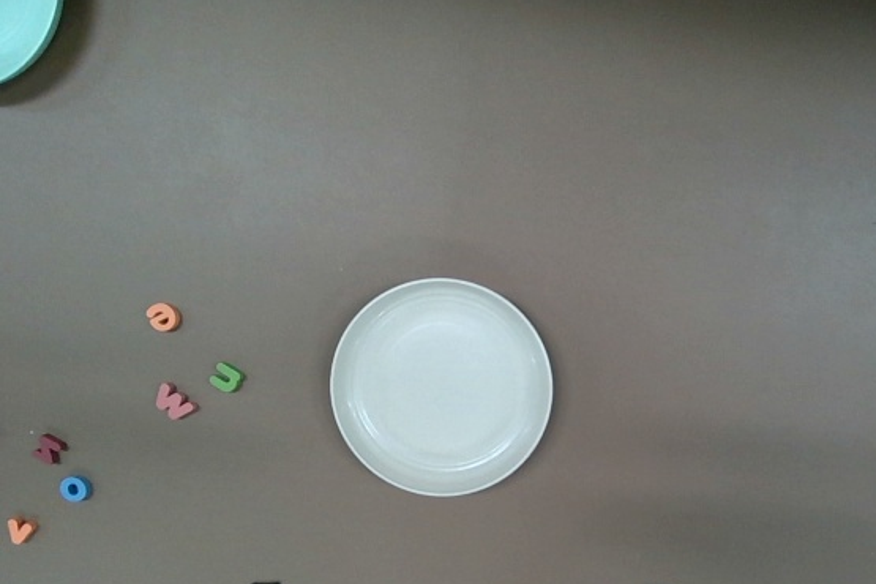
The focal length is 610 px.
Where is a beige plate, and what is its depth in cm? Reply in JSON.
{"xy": [439, 387], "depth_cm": 56.6}
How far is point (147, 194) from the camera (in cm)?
54.6
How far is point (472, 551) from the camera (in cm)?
59.8
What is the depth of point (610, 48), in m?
0.521
